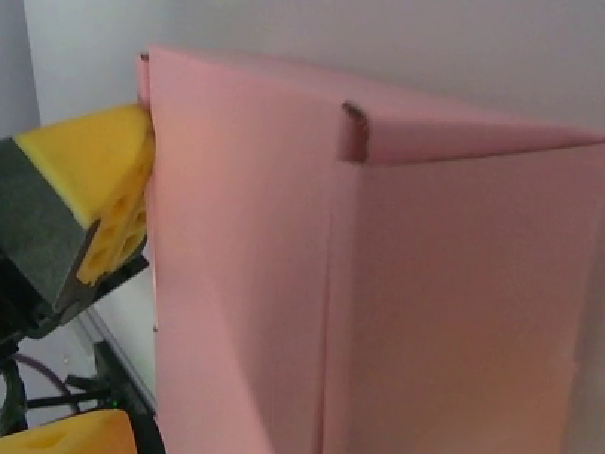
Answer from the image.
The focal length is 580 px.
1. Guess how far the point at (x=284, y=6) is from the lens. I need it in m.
I'd estimate 0.183 m.
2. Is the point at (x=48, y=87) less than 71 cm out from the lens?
Yes.
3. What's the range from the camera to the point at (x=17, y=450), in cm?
8.1 cm, roughly.
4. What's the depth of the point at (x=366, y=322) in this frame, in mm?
77 mm.
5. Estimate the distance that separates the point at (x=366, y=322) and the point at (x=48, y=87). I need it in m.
roughly 0.544 m
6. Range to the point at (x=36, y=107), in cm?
The depth is 64.6 cm.
